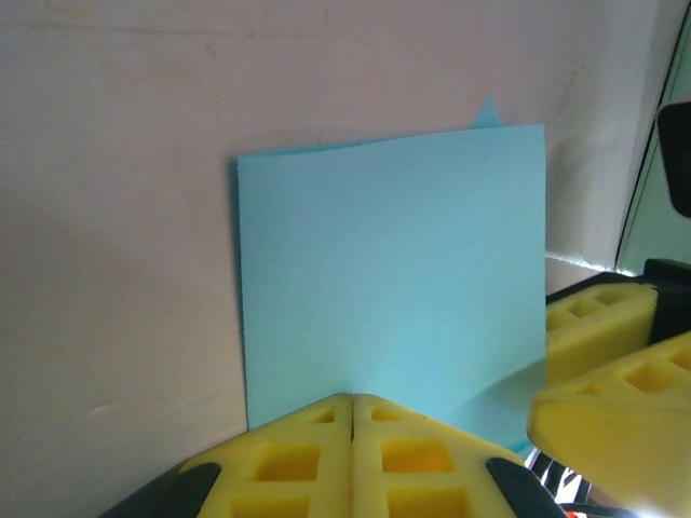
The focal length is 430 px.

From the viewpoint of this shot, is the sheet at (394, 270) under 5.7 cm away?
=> No.
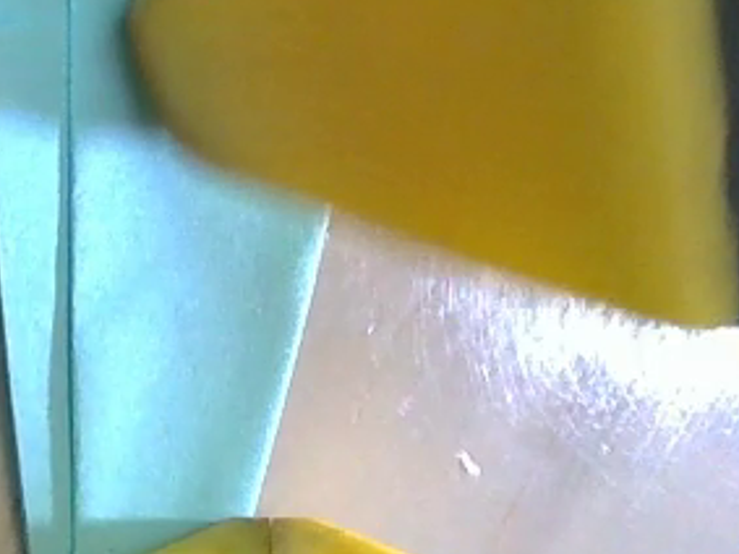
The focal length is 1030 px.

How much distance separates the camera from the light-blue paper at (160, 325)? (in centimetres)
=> 8.2 cm.
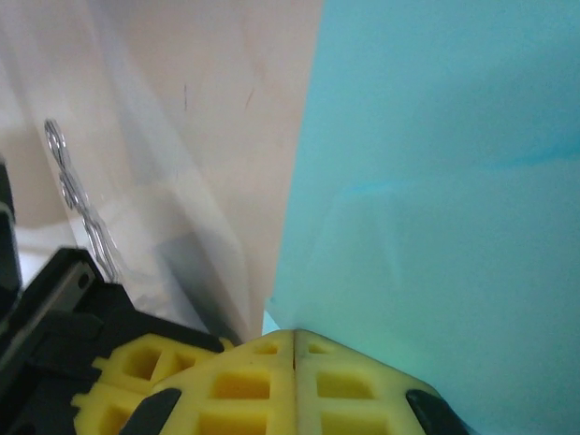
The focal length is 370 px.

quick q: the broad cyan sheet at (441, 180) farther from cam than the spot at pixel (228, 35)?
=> No.
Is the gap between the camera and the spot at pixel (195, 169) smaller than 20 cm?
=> Yes.
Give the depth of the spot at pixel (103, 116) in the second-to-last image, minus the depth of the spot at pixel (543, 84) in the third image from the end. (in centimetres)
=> -5.9 cm.
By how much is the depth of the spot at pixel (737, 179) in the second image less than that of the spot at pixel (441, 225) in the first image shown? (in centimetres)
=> 4.4 cm.
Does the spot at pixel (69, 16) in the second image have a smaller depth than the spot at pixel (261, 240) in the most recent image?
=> Yes.
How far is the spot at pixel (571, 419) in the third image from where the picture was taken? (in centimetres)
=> 4.8 cm.
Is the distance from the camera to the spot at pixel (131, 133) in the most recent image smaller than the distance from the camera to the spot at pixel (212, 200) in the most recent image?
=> No.
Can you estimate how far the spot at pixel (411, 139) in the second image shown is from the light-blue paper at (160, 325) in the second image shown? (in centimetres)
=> 3.2 cm.
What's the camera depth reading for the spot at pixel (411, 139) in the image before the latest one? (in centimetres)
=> 6.1 cm.
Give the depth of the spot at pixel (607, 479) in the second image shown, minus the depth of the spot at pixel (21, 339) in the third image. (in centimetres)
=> 4.4 cm.
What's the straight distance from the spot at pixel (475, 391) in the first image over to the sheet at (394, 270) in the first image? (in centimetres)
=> 5.2 cm.
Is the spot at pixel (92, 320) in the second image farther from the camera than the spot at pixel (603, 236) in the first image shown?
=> No.
